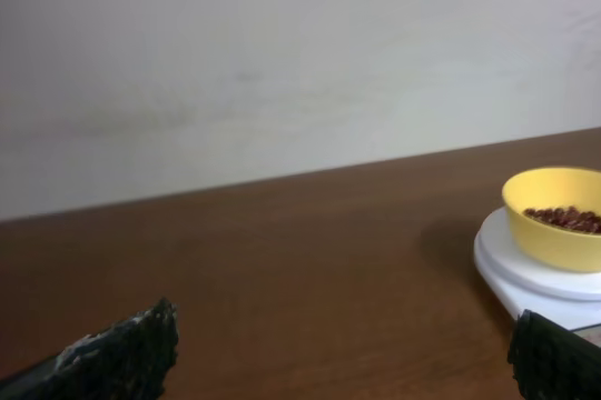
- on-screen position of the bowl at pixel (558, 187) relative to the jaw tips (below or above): above
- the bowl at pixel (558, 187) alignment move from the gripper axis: right: 21 cm / down: 8 cm
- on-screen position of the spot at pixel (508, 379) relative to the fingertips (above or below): below
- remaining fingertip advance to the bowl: 26 cm
